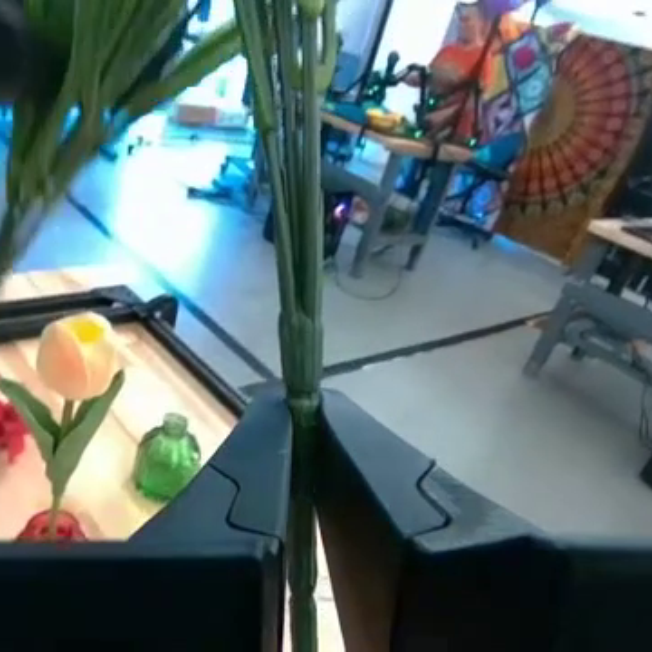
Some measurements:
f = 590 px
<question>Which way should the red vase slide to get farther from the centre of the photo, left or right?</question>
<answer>Left</answer>
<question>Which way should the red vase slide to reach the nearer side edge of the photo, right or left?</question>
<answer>Left</answer>
